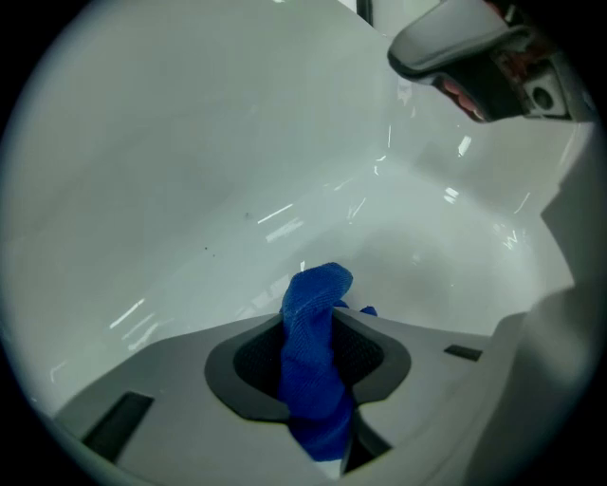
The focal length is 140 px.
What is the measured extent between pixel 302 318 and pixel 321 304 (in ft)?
0.056

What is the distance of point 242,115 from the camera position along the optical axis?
0.126 metres

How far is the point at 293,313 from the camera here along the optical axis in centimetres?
8.8

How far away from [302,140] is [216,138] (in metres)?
0.124

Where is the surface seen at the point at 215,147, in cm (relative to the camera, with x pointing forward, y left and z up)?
(12.5, 9.7, 10.4)

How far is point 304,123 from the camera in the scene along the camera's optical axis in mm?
183

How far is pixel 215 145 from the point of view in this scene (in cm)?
12.4

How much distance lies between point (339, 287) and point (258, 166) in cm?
17.1

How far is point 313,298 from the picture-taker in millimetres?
94

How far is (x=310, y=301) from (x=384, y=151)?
0.407 m

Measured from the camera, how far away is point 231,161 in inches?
5.72

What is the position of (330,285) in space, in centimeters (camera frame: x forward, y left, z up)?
(10.0, -1.9, -3.1)

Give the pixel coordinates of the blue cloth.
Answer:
(315, 352)

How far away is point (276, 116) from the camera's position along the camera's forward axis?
15.2 centimetres

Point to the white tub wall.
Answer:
[191, 172]

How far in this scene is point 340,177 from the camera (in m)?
0.274
